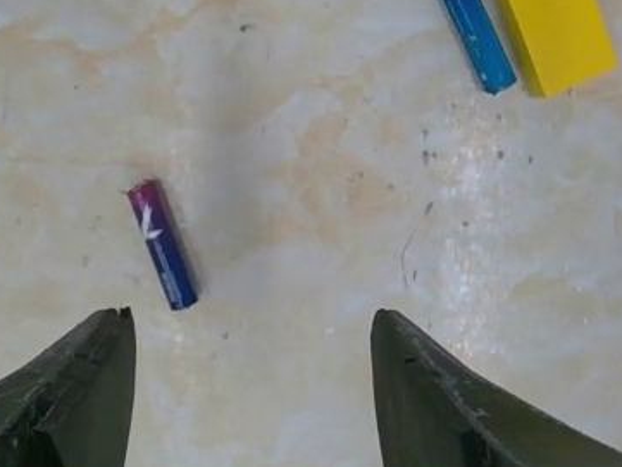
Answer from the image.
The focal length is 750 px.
> Estimate the camera's range to point column 305, row 87. I need it in centimeters. Round it.
25 cm
> Is point column 519, row 366 nearer than 10 cm to the camera or not? True or false?
false
> Is it point column 409, row 421 or point column 621, row 424 that's farther from the camera?
point column 621, row 424
> What distance is point column 429, row 174 from the camera at? I need it in centimeters. Round it.
25 cm
